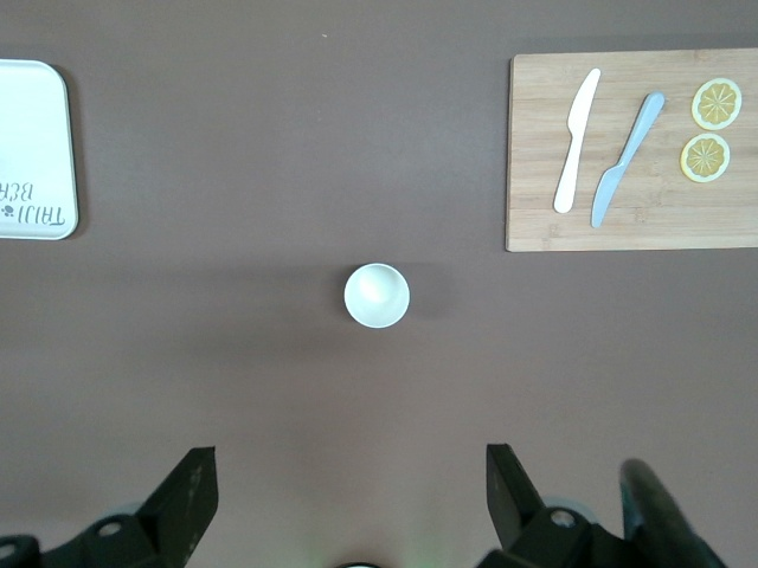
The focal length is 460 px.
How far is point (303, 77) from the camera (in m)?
0.567
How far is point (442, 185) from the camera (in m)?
0.589
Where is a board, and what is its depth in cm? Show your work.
Pixel: (533, 154)
Opposite edges: (630, 53), (633, 249)
Size in the image = sqrt((633 - 630)^2 + (249 - 53)^2) = 196 px
Physical size ≈ 23.9 cm
Distance = focal length * physical size / size in the image = 460 * 23.9 / 196 = 56.1 cm
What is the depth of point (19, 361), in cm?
64.0
